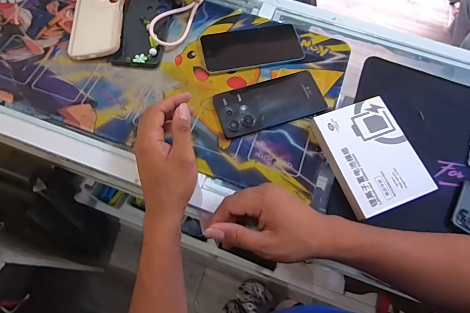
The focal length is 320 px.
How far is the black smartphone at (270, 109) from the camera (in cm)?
48.0
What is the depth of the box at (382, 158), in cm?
44.1
